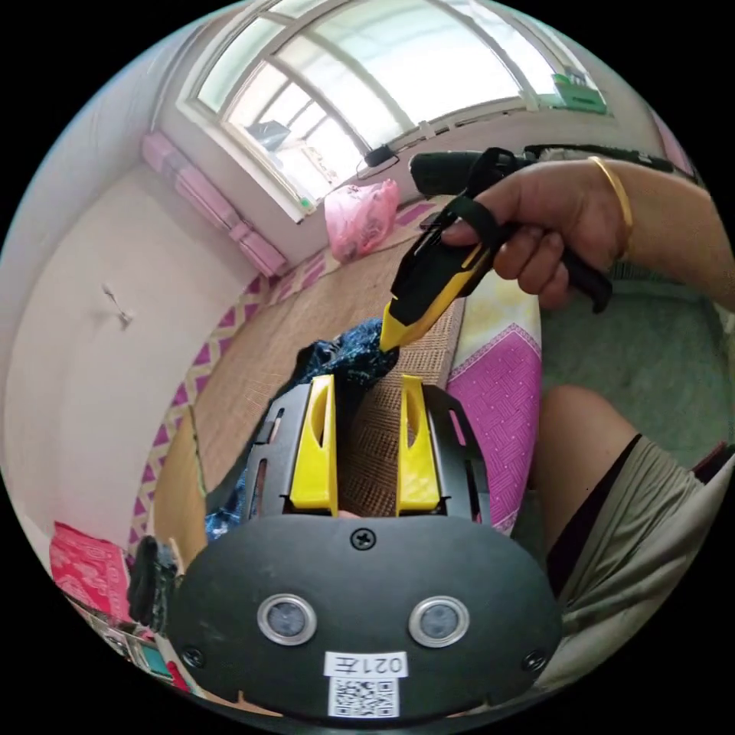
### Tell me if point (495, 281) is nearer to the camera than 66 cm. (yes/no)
yes

